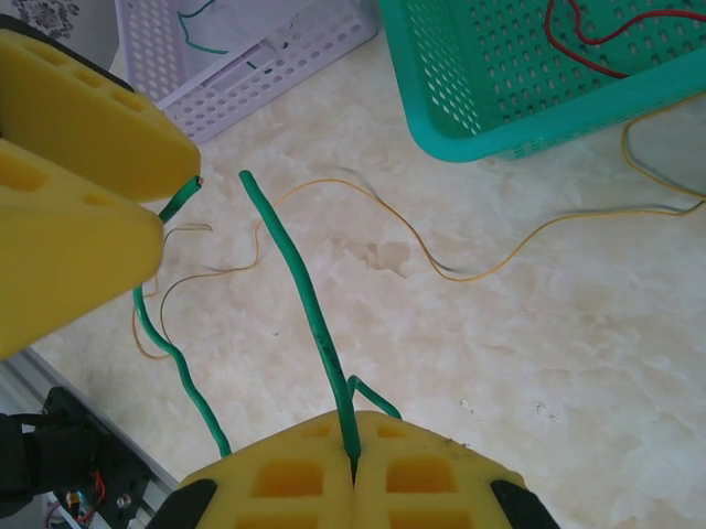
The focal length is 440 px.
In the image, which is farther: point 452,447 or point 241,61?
point 241,61

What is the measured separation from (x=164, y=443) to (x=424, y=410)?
27.9cm

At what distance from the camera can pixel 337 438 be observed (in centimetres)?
7.7

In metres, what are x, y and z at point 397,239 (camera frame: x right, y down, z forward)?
(0.036, -0.024, 0.357)

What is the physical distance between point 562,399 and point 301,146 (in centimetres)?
31.0

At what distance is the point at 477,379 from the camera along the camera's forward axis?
0.310 m

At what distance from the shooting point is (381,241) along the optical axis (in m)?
0.364

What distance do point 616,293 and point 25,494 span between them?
51.0cm

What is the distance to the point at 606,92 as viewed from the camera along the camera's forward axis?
0.669 feet

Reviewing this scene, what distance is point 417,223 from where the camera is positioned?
0.351m

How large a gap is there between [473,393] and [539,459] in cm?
5.8

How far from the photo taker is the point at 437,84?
274 mm

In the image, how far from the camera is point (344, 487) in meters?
0.062

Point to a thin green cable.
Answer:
[196, 12]

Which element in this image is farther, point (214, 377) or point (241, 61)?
point (214, 377)

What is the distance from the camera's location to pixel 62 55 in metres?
0.130

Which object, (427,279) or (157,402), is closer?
(427,279)

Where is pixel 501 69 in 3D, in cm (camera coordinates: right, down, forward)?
(11.6, -15.6, 33.6)
